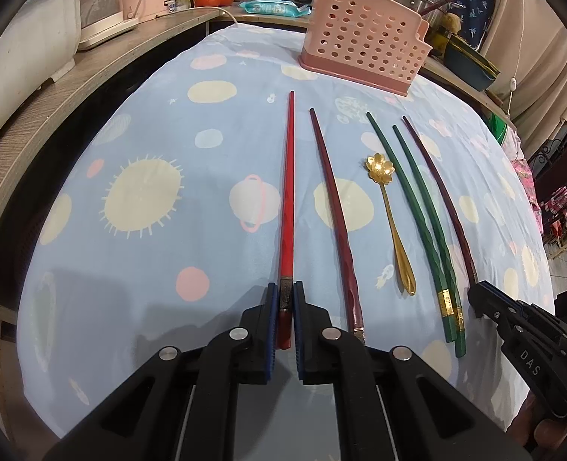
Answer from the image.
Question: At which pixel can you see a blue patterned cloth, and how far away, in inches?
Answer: (141, 143), 6.3 in

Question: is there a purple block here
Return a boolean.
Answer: False

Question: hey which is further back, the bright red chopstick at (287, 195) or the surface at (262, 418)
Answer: bright red chopstick at (287, 195)

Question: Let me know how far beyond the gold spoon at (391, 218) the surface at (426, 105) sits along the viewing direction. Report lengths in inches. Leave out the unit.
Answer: 5.0

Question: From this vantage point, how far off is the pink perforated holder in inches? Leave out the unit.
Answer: 8.6

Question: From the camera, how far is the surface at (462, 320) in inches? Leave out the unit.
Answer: 4.9

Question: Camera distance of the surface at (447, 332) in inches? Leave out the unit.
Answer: 4.8

